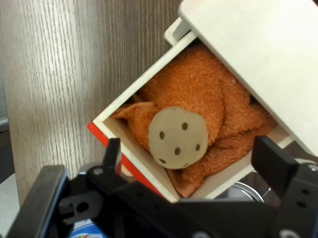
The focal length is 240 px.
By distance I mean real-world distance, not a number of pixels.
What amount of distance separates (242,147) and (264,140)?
2.63 inches

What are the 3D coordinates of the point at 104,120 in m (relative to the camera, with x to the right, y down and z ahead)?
(-0.045, 0.001, 0.195)

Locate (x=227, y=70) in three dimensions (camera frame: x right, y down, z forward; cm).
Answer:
(5.6, -4.0, 20.3)

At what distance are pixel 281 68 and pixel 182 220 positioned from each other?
0.484 feet

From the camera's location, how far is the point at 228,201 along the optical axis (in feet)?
0.318

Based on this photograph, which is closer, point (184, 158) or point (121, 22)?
point (184, 158)

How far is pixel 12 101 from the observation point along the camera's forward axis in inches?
10.54

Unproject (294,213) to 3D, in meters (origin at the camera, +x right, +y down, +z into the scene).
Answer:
(0.043, 0.031, 0.081)

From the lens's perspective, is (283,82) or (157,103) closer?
(283,82)

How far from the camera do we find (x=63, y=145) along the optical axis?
11.04 inches

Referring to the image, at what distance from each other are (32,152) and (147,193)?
0.239 meters

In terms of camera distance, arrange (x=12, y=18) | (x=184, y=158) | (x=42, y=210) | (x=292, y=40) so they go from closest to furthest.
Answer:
(x=42, y=210)
(x=292, y=40)
(x=184, y=158)
(x=12, y=18)

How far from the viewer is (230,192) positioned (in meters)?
0.274

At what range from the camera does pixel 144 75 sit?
19.1 centimetres

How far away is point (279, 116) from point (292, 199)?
10.8 cm

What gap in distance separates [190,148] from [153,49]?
12.6 centimetres

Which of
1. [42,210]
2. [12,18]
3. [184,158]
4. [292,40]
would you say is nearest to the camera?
[42,210]

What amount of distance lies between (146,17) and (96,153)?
0.164m

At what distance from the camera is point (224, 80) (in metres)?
0.205

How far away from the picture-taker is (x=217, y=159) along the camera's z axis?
0.220m

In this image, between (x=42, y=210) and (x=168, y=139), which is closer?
(x=42, y=210)

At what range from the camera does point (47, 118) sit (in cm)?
27.4

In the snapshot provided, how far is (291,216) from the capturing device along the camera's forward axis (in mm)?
79
